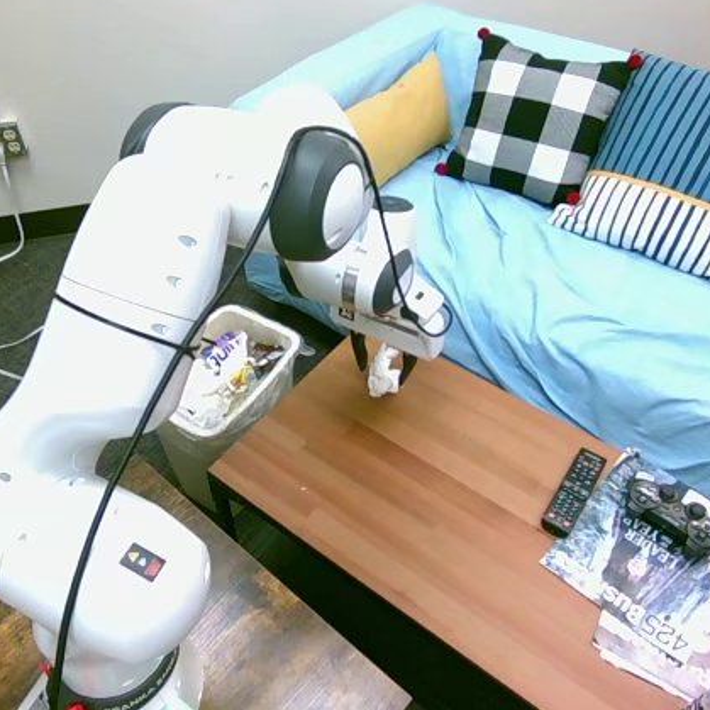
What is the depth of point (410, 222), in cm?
94.4
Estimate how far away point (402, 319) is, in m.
1.03
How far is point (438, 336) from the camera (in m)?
1.04
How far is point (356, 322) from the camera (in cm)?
111.9
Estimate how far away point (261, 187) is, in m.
0.52
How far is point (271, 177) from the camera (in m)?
0.51
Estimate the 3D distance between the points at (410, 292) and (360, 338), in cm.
15.7
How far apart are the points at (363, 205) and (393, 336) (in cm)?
56.1
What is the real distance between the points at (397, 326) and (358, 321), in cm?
7.6
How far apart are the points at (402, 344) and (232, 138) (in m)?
0.61
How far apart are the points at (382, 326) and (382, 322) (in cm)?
0.7
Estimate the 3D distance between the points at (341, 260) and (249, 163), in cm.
40.4
